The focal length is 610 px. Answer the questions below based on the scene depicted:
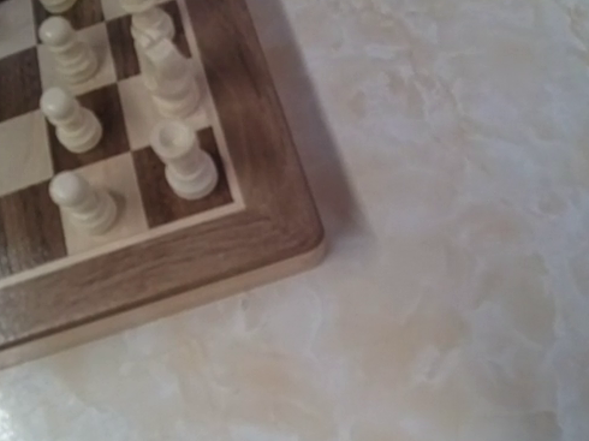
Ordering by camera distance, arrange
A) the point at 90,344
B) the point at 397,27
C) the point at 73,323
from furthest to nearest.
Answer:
1. the point at 397,27
2. the point at 90,344
3. the point at 73,323

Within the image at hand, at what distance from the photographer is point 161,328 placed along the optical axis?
21.8 centimetres

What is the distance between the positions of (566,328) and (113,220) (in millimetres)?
164

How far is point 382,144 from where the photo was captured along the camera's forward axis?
0.770ft

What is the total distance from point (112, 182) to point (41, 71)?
60mm

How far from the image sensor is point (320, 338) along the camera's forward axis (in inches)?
8.37

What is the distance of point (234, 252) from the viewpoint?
0.199 meters

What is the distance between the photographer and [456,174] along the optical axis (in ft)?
0.750

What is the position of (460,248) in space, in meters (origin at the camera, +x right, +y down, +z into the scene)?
(0.061, 0.010, 0.219)

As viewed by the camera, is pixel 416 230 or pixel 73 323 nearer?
pixel 73 323

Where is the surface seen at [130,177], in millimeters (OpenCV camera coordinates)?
(-57, -15, 210)

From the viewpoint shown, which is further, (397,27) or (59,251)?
(397,27)

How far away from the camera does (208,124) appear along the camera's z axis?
0.215m

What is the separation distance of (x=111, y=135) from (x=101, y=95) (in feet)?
0.059

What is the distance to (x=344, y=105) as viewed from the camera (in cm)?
24.2

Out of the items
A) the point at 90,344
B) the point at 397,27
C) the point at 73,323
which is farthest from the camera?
the point at 397,27

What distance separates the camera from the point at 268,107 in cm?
21.5

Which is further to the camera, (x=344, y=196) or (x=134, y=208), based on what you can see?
(x=344, y=196)

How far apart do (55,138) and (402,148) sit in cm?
13.1

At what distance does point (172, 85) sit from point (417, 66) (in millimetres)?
104

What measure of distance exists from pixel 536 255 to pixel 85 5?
0.666 feet

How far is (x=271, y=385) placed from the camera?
0.208 meters

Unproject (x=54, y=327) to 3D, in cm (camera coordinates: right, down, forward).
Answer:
(-7.9, 3.5, 19.5)
